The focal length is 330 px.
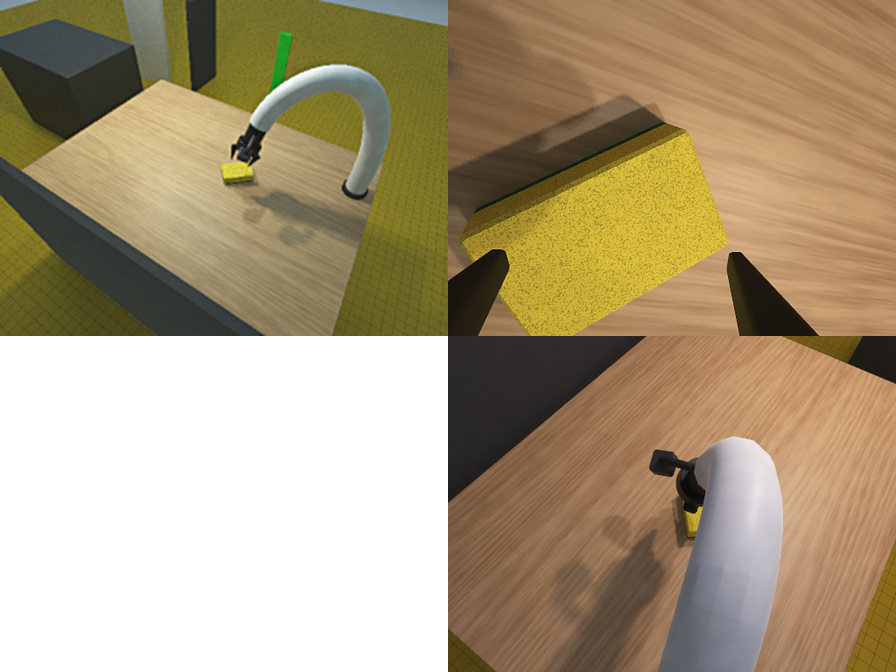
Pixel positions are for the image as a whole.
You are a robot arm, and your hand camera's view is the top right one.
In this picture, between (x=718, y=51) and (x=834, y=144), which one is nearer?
(x=718, y=51)

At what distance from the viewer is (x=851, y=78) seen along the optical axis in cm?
23.1

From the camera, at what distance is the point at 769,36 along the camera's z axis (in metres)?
0.201

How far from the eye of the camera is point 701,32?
18.7cm

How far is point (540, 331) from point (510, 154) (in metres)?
0.089

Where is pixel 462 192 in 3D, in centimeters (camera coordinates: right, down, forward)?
(-10.5, 1.2, 16.5)

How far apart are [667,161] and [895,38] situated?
0.201m

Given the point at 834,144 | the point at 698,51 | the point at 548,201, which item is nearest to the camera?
the point at 548,201

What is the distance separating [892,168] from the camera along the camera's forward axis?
0.267 metres

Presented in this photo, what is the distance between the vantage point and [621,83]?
0.585 ft

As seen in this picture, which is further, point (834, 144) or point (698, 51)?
point (834, 144)

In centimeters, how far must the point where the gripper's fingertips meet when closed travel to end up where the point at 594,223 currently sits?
7.0

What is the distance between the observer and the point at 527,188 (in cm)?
16.6

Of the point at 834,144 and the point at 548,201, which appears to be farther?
the point at 834,144

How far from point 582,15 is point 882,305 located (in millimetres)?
347

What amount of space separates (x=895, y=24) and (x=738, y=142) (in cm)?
14.4

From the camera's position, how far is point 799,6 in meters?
0.204

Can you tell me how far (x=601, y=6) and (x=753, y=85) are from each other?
100 millimetres

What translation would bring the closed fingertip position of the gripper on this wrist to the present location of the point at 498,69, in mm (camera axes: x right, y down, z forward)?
(-69, -72, 68)

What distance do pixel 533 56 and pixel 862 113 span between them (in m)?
0.224

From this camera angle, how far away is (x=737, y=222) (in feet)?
0.745

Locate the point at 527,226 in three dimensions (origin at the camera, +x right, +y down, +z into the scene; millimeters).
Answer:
(-64, 26, 145)

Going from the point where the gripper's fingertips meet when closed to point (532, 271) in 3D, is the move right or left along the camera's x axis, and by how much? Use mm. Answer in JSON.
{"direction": "left", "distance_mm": 50}

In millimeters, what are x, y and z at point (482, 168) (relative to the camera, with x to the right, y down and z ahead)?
(-95, 0, 165)

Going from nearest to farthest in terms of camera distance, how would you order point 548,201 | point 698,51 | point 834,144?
point 548,201 → point 698,51 → point 834,144

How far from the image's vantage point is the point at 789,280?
25.8 centimetres
